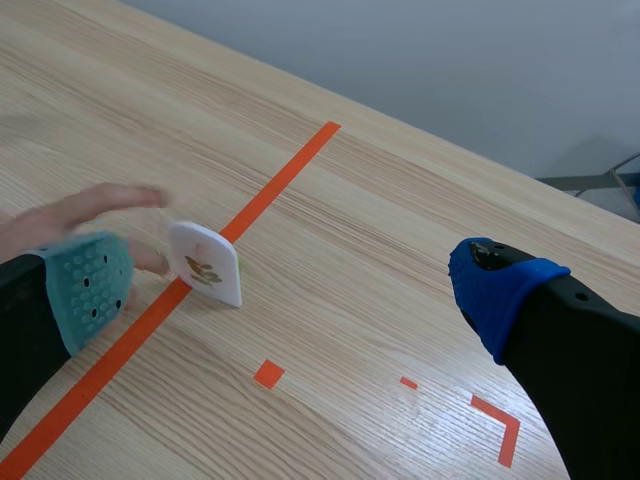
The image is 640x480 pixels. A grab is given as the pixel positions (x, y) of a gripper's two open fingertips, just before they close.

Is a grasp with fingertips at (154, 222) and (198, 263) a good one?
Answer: No

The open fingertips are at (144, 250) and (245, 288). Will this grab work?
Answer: No

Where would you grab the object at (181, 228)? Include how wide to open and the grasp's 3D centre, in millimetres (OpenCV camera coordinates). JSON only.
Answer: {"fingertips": [[153, 236], [254, 270]], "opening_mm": 85, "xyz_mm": [-95, 12, 304]}

